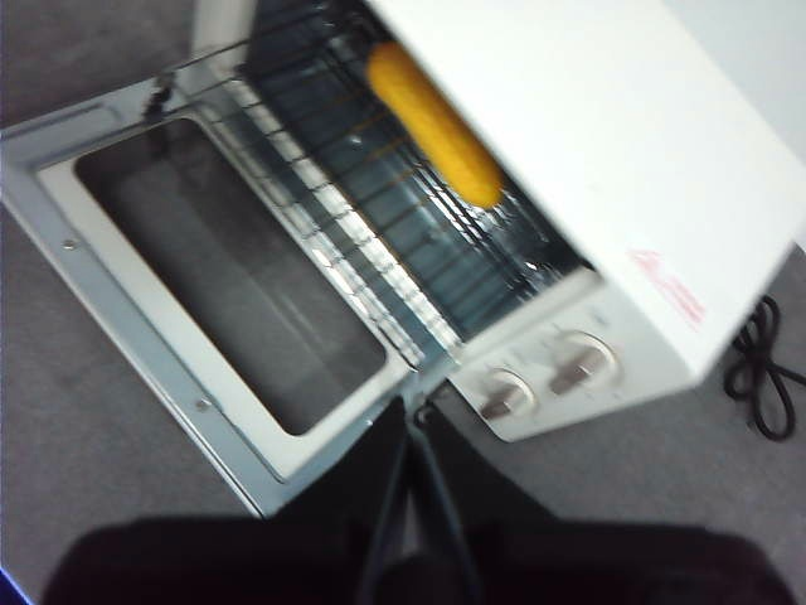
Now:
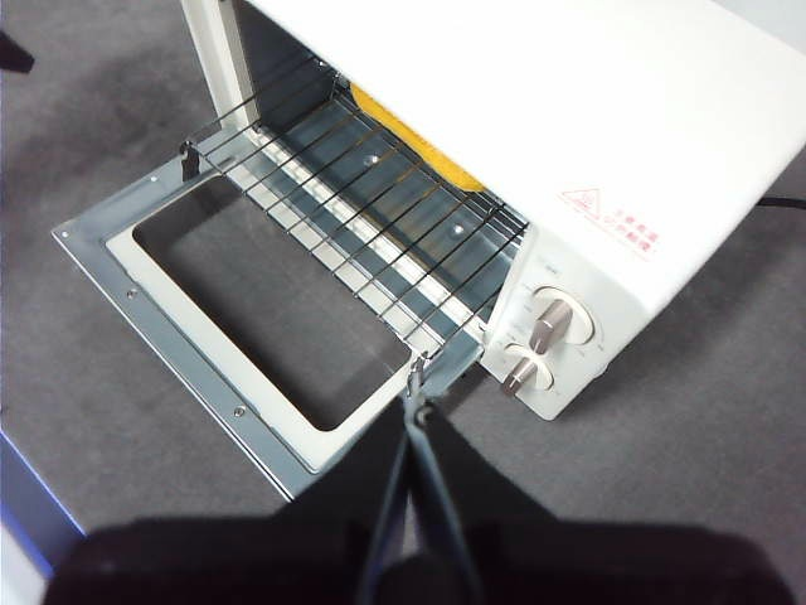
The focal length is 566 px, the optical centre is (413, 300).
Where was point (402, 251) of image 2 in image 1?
[379, 247]
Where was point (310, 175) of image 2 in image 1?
[288, 143]
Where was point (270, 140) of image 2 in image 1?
[248, 90]
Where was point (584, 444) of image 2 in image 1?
[525, 465]
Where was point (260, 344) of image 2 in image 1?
[210, 323]
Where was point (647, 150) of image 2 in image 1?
[692, 221]
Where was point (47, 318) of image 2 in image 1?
out of view
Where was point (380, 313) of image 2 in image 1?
[357, 311]
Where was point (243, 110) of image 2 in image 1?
[232, 52]
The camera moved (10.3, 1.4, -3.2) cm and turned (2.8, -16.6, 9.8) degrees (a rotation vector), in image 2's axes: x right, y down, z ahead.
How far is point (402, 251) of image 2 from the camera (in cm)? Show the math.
In image 1: (379, 247)
Lens distortion: small
With the camera's turn undone = (379, 247) rotated by (-2.8, 16.6, -9.8) degrees = (538, 266)
Shift in x = 538 − 402 = 136 px
Pixels from centre = 538 − 413 = 125 px
Depth = (focal length × move right − pixels from centre × move ahead) / shift = (566 × 10.3 − 125 × (-3.2)) / 136 = (5829.8 − (-400)) / 136 = 6229.8 / 136 = 45.8 cm
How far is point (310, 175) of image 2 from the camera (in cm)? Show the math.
In image 1: (288, 143)
Lens distortion: small
With the camera's turn undone = (288, 143) rotated by (-2.8, 16.6, -9.8) degrees = (432, 185)
Shift in x = 432 − 310 = 122 px
Pixels from centre = 432 − 413 = 19 px
Depth = (focal length × move right − pixels from centre × move ahead) / shift = (566 × 10.3 − 19 × (-3.2)) / 122 = (5829.8 − (-60.8)) / 122 = 5890.6 / 122 = 48.3 cm
